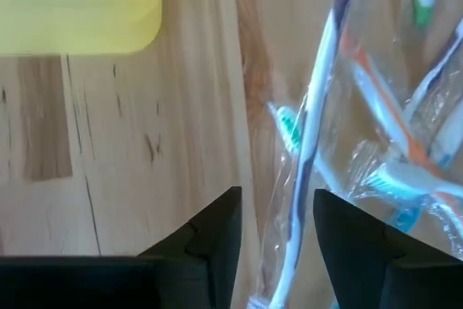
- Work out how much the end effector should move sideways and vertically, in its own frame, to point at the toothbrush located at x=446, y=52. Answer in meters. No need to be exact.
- In gripper coordinates, pointing the fingers straight at the toothbrush located at x=446, y=52 calls for a shift of 0.11 meters to the right and 0.06 meters up.
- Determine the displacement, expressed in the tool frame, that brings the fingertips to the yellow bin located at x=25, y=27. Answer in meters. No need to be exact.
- The TCP reaches the yellow bin located at x=25, y=27 after a tool-frame translation of 0.11 meters to the left, 0.07 meters up and 0.04 meters forward.
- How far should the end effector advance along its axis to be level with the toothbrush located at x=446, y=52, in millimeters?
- For the fingertips to be even with the toothbrush located at x=446, y=52, the arm must advance 84 millimeters.
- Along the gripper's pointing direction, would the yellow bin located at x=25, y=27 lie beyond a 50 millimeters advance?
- nope
